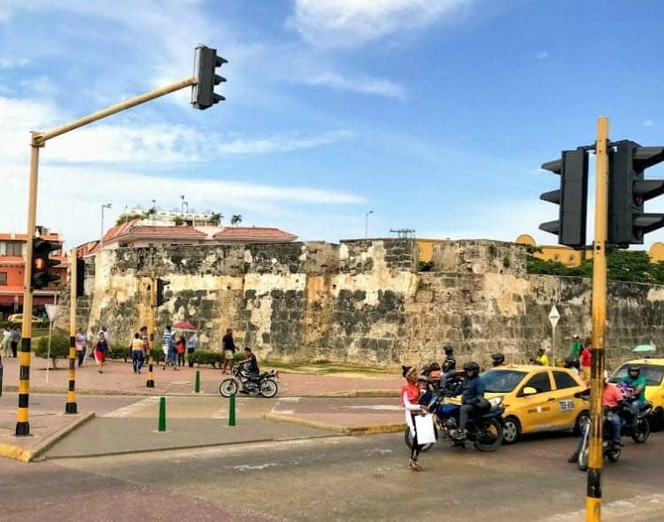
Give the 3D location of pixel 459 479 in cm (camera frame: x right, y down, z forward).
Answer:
(174, 298, 1043)

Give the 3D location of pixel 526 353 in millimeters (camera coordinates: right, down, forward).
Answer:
(7162, 3410, 28219)

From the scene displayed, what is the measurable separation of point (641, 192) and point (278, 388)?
1668 centimetres

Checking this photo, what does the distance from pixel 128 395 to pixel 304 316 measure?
10.1 m

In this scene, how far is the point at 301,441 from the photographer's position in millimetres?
13352

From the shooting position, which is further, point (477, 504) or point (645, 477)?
point (645, 477)

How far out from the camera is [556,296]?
97.7ft

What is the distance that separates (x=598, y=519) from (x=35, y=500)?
5.94 metres

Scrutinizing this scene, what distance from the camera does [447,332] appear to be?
26844 mm

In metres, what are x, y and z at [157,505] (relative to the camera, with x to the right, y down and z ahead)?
(-1.92, 2.69, 8.41)

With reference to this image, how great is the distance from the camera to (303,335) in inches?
1160

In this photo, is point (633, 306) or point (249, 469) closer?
point (249, 469)

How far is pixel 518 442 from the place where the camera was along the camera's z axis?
45.2ft

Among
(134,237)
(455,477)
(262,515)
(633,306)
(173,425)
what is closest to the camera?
(262,515)

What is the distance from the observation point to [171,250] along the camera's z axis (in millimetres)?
32250

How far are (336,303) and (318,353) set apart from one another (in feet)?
6.82

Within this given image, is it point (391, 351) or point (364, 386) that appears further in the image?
point (391, 351)

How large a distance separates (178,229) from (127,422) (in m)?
61.7

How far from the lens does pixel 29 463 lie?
10.8 meters

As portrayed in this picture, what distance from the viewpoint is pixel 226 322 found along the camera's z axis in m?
31.4

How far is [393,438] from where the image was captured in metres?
14.1

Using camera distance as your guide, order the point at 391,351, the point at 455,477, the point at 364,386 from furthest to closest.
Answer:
the point at 391,351
the point at 364,386
the point at 455,477

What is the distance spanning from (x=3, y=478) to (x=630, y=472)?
8737 mm
